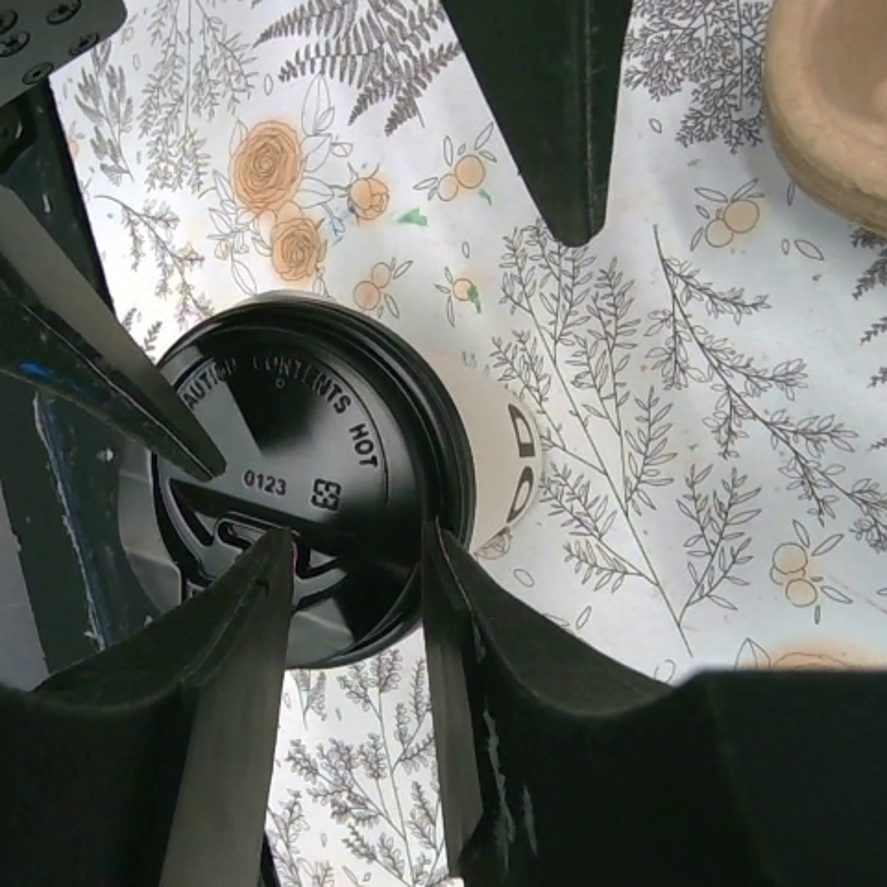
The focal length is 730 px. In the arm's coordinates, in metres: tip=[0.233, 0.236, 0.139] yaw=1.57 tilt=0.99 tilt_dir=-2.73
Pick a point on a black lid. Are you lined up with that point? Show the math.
Black lid: at (331, 420)
Spot straight below the gripper: (374, 540)
Error right in the picture ≈ -0.009 m
Error up in the picture ≈ 0.026 m
Picture right, in the arm's axes = (cos(yaw), sin(yaw)) = (cos(1.57), sin(1.57)) = (0.001, 1.000)
Picture up, in the arm's axes = (-sin(yaw), cos(yaw)) = (-1.000, 0.001)
Move = error right × picture right + error up × picture up = -0.009 × (0.001, 1.000) + 0.026 × (-1.000, 0.001) = (-0.026, -0.009) m
Target = tip + move = (0.233, 0.236) + (-0.026, -0.009) = (0.207, 0.227) m
Length of the move = √((-0.026)² + (-0.009)²) = 0.028 m
Lined up (within 0.02 m)? 0.028 ≥ 0.02, so no
